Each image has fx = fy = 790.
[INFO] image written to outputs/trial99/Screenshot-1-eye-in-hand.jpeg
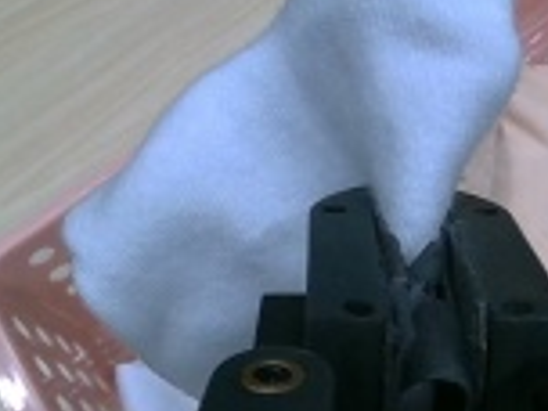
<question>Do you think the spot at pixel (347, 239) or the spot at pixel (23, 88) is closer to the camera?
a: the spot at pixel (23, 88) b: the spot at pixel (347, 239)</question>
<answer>b</answer>
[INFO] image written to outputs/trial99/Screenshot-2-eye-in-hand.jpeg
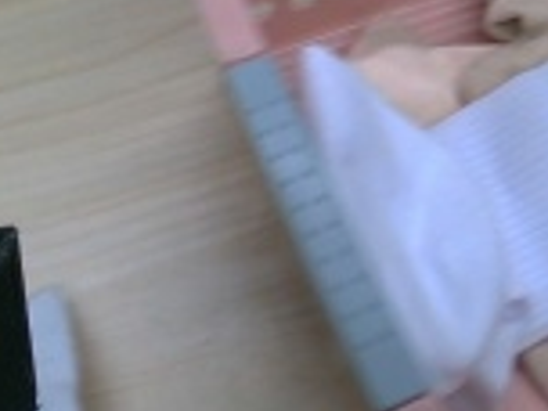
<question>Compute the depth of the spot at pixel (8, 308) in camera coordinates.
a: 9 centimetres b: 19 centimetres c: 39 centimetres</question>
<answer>a</answer>
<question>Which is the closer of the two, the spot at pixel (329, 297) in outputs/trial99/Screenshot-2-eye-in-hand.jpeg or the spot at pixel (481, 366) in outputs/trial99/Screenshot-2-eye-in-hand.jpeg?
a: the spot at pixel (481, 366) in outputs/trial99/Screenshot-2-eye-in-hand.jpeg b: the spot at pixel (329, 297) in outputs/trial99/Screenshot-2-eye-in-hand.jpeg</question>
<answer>b</answer>
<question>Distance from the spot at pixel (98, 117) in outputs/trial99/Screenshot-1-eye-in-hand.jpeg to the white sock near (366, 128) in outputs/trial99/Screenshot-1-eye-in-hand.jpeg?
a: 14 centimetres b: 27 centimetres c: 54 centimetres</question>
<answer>b</answer>
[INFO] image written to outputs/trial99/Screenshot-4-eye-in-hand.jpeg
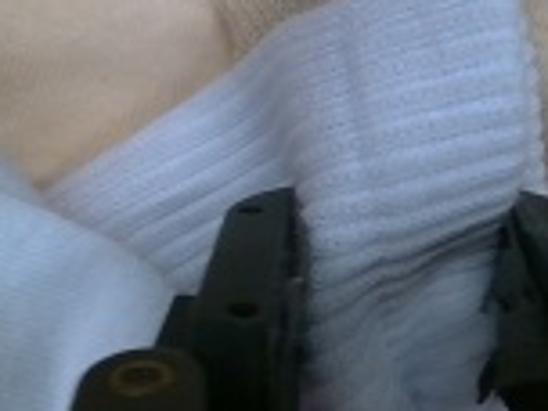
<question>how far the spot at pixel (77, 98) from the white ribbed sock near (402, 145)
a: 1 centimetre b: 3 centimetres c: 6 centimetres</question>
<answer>c</answer>
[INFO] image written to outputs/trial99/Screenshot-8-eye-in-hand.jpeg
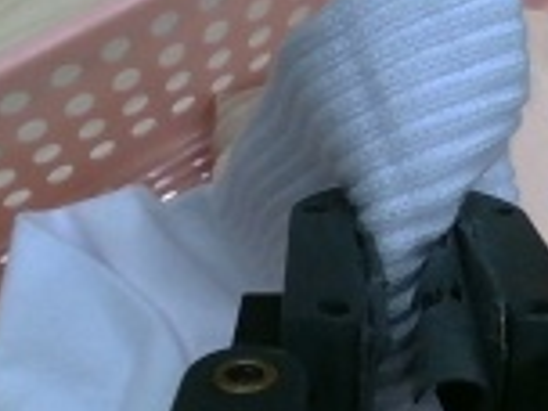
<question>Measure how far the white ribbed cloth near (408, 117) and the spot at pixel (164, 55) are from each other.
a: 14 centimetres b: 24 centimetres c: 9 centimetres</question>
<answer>a</answer>
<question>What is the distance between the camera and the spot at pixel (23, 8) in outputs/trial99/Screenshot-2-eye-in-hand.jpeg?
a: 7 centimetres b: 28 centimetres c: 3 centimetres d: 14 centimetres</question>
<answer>b</answer>
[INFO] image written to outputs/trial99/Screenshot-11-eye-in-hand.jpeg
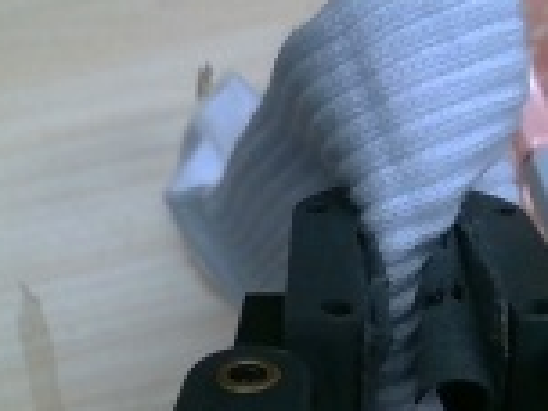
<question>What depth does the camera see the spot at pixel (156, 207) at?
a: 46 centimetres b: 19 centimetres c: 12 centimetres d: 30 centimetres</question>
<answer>d</answer>
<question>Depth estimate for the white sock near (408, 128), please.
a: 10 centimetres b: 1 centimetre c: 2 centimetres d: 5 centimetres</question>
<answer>a</answer>
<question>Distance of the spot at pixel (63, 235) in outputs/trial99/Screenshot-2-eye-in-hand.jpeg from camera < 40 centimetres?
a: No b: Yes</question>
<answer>b</answer>
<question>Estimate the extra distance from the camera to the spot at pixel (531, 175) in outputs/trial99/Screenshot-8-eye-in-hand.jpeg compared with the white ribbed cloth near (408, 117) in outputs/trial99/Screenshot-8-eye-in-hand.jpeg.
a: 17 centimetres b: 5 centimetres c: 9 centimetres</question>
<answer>a</answer>
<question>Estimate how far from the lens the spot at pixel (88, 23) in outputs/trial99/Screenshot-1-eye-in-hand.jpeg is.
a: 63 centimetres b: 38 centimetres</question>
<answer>b</answer>
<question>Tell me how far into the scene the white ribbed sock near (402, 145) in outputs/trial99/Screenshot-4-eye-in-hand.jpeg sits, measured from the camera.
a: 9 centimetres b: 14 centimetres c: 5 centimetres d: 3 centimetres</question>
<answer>a</answer>
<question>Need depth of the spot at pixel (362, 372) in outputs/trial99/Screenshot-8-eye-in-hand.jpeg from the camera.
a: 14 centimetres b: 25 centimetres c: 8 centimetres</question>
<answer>c</answer>
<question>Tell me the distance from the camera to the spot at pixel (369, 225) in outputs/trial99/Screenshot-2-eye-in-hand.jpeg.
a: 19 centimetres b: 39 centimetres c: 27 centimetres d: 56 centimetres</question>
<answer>a</answer>
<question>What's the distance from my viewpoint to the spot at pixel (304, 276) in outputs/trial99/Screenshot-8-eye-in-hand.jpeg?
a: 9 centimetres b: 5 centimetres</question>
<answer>a</answer>
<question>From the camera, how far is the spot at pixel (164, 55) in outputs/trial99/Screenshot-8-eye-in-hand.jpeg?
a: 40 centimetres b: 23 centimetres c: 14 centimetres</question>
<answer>b</answer>
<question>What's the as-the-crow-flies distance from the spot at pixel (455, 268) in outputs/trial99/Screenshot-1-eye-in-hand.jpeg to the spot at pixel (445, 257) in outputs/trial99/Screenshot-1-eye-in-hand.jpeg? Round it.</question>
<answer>1 centimetre.</answer>
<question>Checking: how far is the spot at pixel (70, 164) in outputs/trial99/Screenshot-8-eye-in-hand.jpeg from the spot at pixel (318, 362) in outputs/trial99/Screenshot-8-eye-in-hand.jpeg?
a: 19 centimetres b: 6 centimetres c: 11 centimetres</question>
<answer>a</answer>
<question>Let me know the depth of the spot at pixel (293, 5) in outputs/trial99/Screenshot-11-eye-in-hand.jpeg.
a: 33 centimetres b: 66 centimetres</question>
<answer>a</answer>
